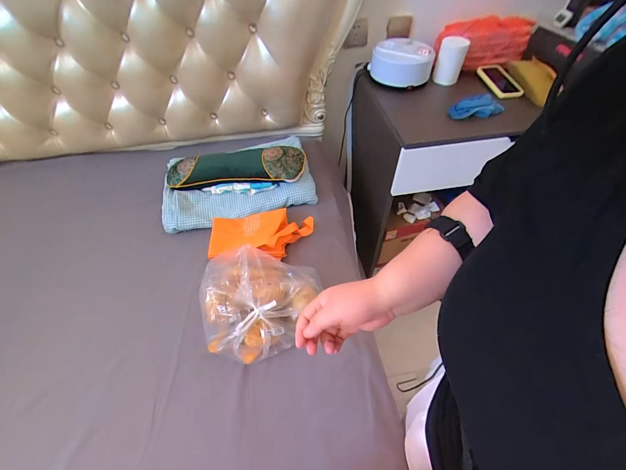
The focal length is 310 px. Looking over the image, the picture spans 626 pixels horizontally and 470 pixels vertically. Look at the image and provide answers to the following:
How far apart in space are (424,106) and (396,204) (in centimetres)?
41.4

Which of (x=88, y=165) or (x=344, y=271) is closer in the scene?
(x=344, y=271)

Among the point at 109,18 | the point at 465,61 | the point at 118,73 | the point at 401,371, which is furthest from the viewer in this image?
the point at 401,371

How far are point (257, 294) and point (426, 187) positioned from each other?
67.3cm

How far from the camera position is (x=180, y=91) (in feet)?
3.150

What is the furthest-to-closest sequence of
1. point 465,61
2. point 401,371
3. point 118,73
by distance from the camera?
point 401,371, point 465,61, point 118,73

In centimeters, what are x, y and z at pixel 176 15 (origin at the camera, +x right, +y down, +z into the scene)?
(-35.1, -56.5, 79.9)

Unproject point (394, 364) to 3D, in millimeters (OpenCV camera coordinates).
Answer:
(314, 498, 1199)

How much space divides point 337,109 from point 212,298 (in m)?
0.927

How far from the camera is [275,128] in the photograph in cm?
115.4

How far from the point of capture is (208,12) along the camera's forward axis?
78.7 centimetres

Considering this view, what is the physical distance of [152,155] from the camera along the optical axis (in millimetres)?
1136

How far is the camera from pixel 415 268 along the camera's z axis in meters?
0.357

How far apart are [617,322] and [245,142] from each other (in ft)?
3.890

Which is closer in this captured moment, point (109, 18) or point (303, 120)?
point (109, 18)

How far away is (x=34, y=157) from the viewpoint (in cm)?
105.2

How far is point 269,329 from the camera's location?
2.277ft

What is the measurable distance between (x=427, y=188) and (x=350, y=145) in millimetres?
530

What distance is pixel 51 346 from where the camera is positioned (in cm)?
79.3

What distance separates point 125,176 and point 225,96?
0.486m

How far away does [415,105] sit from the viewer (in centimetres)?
110.0

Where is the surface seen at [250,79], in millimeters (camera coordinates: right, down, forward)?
(-200, -496, 992)

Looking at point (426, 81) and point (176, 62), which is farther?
point (426, 81)
